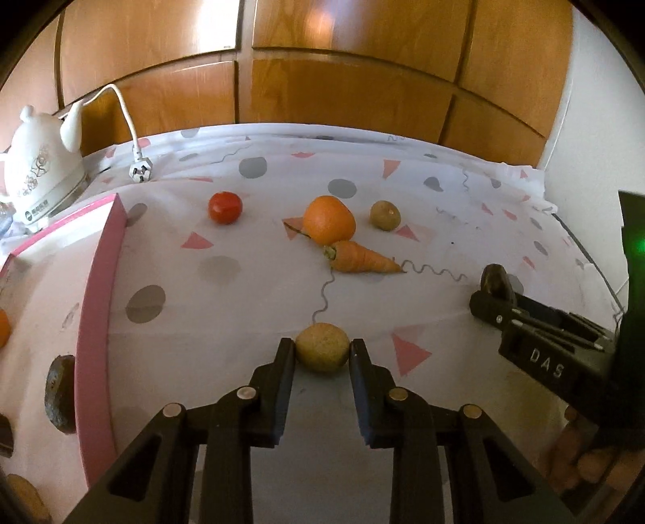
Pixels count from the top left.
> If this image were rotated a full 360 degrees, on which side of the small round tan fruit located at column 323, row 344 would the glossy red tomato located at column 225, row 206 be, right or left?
Left.
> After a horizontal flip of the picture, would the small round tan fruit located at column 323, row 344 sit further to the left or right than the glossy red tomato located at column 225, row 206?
Left.
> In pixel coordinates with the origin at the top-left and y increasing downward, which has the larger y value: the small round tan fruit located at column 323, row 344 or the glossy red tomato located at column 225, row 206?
The small round tan fruit.
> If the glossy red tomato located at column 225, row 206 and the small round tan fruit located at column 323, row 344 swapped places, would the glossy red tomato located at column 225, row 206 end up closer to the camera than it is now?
Yes.
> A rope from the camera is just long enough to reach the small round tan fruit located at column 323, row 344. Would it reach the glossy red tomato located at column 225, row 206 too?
No.
